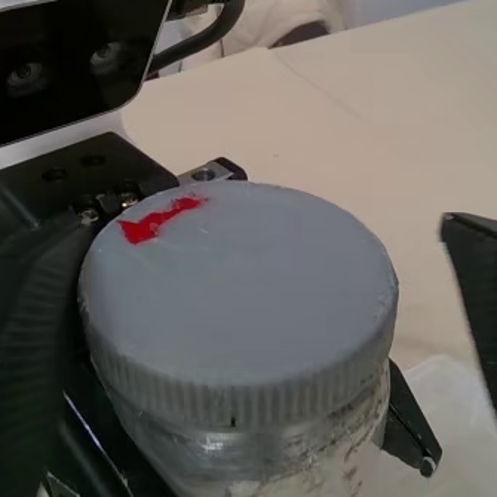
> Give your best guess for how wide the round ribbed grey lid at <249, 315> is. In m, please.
0.045
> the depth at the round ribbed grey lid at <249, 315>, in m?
0.081
